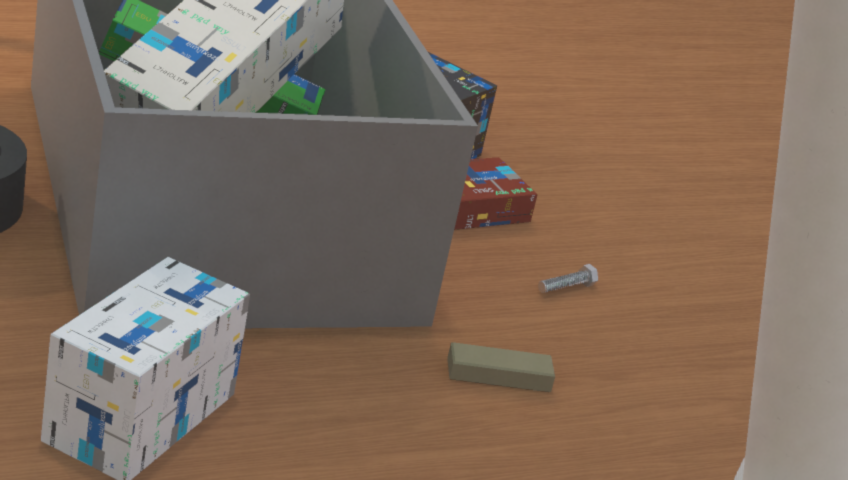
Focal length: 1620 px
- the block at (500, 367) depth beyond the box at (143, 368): 19.6 centimeters.
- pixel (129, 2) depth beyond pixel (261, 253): 20.5 centimeters.
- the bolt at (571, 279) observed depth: 129.7 centimeters.
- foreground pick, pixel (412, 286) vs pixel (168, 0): Pixel (412, 286).
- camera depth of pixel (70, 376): 98.1 centimeters.
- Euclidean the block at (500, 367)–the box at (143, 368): 29.6 centimeters.
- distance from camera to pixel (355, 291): 118.0 centimeters.
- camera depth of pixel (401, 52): 126.6 centimeters.
